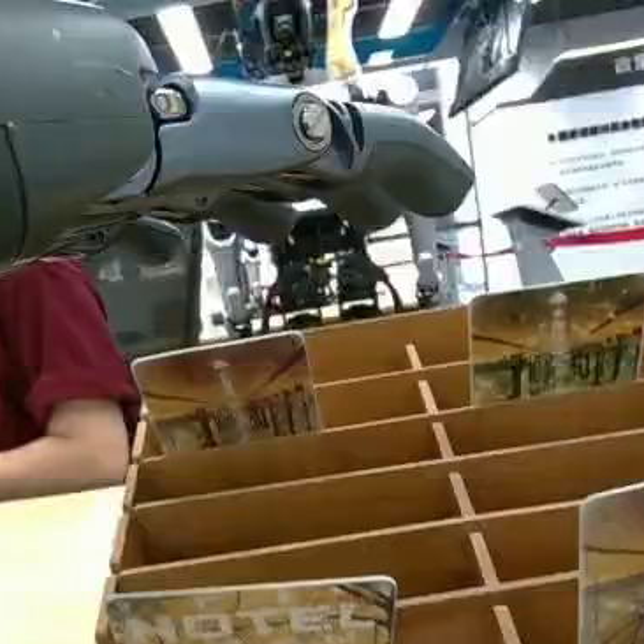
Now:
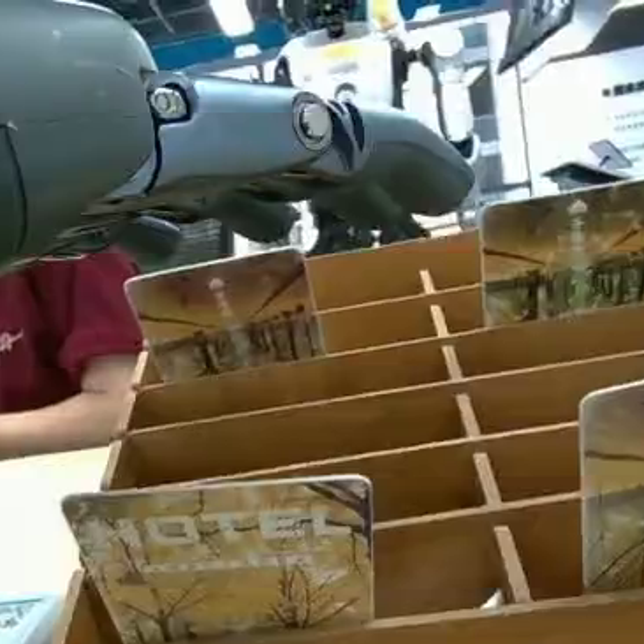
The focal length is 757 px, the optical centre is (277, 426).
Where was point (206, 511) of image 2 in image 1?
[242, 608]
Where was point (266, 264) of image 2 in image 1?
[265, 348]
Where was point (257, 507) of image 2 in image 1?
[289, 605]
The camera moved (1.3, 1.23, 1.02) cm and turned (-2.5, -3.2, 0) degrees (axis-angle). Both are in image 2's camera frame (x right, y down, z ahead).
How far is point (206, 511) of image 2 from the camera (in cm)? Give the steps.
In image 1: (242, 608)
Lens distortion: small
Without the rotation = (242, 608) rotated by (2.5, 3.2, 0) degrees = (284, 573)
Shift in x = 284 - 206 = 78 px
Pixels from centre = 284 - 277 = 7 px
Depth = (focal length * move right - pixels from centre * move ahead) / shift = (757 * 1.3 - 7 * 1.02) / 78 = (984.1 - 7.14) / 78 = 976.96 / 78 = 12.5 cm
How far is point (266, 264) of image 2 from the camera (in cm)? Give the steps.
In image 1: (265, 348)
Lens distortion: small
Without the rotation = (265, 348) rotated by (2.5, 3.2, 0) degrees = (307, 314)
Shift in y = 314 - 264 = 50 px
Pixels from centre = 314 - 426 = -112 px
Depth = (focal length * move down - pixels from centre * move ahead) / shift = (757 * 1.23 - (-112) * 1.02) / 50 = (931.11 - (-114.24)) / 50 = 1045.35 / 50 = 20.9 cm
